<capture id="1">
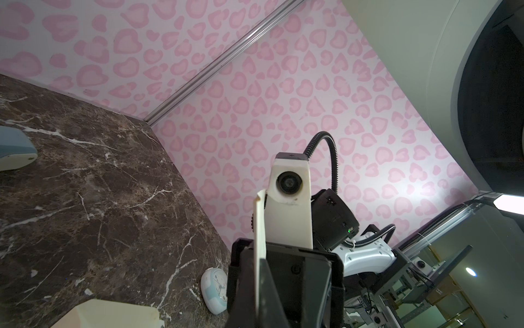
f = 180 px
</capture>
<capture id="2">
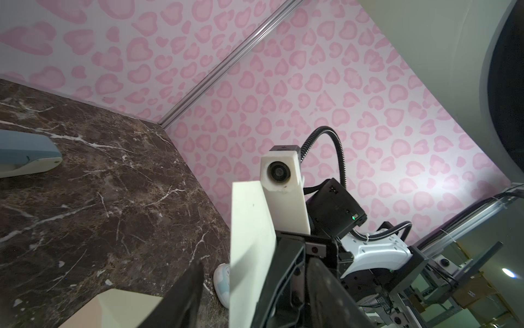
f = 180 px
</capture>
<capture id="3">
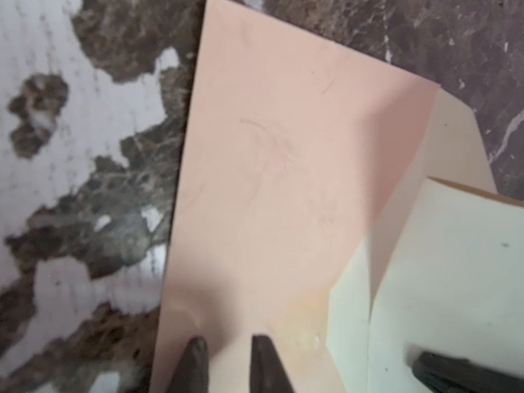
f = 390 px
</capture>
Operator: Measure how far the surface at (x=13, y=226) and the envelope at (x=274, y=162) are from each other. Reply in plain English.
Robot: Taking depth into account, the surface at (x=13, y=226) and the envelope at (x=274, y=162) are 2.5 inches apart.
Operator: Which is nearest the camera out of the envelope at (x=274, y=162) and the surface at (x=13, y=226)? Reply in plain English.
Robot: Weighing the envelope at (x=274, y=162) against the surface at (x=13, y=226) for camera distance, the nearer is the surface at (x=13, y=226).
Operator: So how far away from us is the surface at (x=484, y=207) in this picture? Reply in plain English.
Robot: The estimated depth of the surface at (x=484, y=207) from the camera is 4.6 inches.
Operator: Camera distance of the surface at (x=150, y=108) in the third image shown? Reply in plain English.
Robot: The z-distance from the camera to the surface at (x=150, y=108) in the third image shown is 3.1 inches.
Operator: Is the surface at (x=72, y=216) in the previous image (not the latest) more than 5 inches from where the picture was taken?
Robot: yes
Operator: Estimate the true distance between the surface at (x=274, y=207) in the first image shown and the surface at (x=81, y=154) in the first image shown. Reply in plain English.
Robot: Measured point to point, the surface at (x=274, y=207) in the first image shown and the surface at (x=81, y=154) in the first image shown are 17.7 inches apart.
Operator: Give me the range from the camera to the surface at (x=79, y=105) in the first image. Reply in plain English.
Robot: The range from the camera to the surface at (x=79, y=105) in the first image is 18.5 inches.
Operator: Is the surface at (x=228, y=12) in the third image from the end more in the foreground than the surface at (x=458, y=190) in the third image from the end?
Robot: yes
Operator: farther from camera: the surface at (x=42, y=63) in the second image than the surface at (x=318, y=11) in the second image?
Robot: no
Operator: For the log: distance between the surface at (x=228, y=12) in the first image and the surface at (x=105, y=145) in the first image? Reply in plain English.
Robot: Measured in 3D, the distance from the surface at (x=228, y=12) in the first image to the surface at (x=105, y=145) in the first image is 21.1 inches.
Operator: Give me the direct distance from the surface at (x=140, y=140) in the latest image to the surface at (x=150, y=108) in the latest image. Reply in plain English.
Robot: The distance of the surface at (x=140, y=140) in the latest image from the surface at (x=150, y=108) in the latest image is about 0.3 inches.
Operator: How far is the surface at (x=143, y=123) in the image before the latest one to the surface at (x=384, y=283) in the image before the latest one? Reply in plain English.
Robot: The straight-line distance between the surface at (x=143, y=123) in the image before the latest one and the surface at (x=384, y=283) in the image before the latest one is 32.9 inches.
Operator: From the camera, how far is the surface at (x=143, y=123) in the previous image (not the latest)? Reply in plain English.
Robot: The depth at the surface at (x=143, y=123) in the previous image (not the latest) is 26.4 inches.
